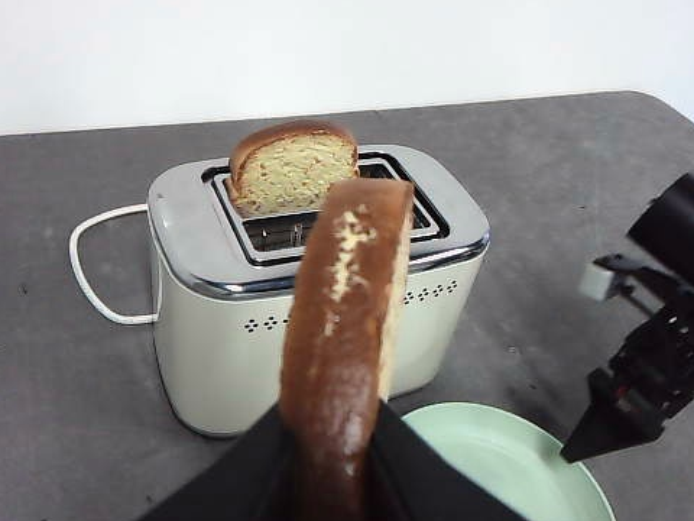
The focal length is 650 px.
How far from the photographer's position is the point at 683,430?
0.620 metres

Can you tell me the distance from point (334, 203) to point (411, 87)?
94.0 centimetres

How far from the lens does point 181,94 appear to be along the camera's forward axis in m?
0.867

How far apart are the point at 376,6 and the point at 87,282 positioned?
0.537 metres

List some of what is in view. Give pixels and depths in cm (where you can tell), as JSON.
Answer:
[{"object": "toaster", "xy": [219, 353], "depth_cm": 44.9}, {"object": "bread", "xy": [347, 301], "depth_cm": 10.1}, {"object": "mint-green plate", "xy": [508, 462], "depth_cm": 54.7}, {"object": "white cord", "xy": [75, 262]}]

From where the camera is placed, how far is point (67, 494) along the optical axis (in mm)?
478

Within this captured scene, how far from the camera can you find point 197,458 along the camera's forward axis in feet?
1.694

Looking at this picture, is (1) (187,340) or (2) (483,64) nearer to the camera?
(1) (187,340)

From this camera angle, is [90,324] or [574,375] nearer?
[90,324]

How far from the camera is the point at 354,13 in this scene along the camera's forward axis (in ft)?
2.923

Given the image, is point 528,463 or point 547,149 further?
point 547,149

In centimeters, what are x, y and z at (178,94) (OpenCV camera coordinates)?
(-22.2, -21.8, 86.4)

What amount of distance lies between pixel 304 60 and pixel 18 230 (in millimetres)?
439

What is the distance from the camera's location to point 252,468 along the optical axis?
0.308 feet

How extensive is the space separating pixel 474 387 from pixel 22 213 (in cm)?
50.3

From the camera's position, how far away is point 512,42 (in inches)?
40.53

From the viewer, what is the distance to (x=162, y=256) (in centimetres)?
43.1

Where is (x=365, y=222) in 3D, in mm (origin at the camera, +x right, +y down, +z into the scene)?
(3, -6, 109)
